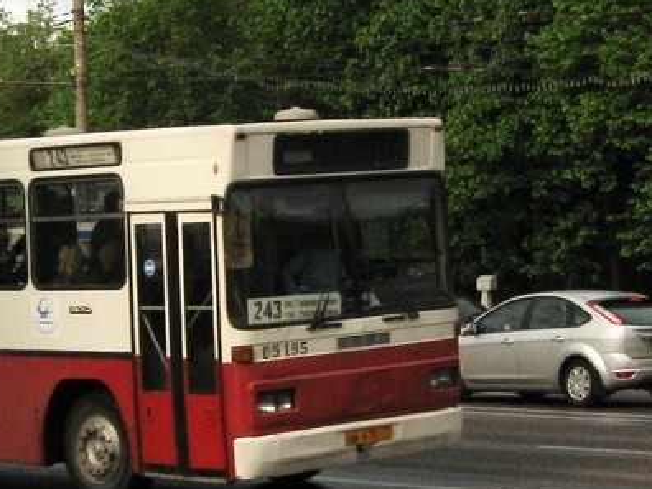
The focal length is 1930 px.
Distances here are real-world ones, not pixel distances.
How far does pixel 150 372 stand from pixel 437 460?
4.45 metres

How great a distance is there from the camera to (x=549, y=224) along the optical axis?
2079 inches

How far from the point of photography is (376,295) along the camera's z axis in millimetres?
15166

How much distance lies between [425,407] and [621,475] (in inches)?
86.0

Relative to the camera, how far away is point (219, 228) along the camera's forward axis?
14.4m

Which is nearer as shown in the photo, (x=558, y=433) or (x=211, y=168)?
(x=211, y=168)

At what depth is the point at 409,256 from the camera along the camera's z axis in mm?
15555

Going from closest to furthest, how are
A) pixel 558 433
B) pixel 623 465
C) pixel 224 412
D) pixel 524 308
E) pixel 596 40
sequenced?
pixel 224 412, pixel 623 465, pixel 558 433, pixel 524 308, pixel 596 40

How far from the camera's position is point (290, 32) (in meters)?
57.4

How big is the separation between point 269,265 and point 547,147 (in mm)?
37691

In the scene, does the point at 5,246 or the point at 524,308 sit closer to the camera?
the point at 5,246

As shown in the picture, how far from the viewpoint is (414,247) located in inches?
615

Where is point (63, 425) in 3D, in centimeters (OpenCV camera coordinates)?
(-219, 151, 1599)

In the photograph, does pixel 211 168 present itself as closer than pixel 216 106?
Yes

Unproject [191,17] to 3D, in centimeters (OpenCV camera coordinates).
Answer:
(-473, -802, 6806)

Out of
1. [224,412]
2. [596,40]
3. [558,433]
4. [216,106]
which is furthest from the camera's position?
[216,106]

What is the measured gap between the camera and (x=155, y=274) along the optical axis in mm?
14842

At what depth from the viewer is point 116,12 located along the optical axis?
69.2 meters

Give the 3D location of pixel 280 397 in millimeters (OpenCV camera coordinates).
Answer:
(-338, 1142, 14413)

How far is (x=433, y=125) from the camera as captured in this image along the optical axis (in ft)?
52.3

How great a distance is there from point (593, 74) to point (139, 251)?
3716cm

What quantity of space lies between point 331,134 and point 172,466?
2.85m

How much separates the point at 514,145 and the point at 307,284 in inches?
1473
